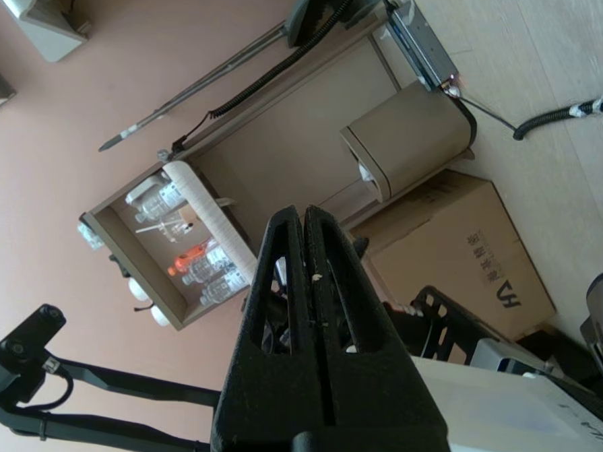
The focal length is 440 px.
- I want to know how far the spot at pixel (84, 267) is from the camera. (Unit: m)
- Maybe 1.44 m.
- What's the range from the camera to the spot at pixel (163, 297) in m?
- It's about 1.39 m away.
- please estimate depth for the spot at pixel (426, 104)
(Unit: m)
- I'd estimate 1.28 m.
